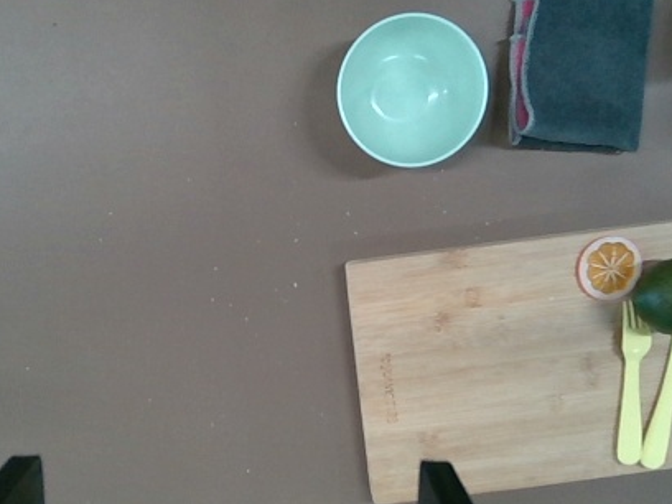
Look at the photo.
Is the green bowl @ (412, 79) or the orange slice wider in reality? green bowl
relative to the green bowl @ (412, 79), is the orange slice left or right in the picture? right
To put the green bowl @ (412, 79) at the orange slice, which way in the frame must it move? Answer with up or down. down
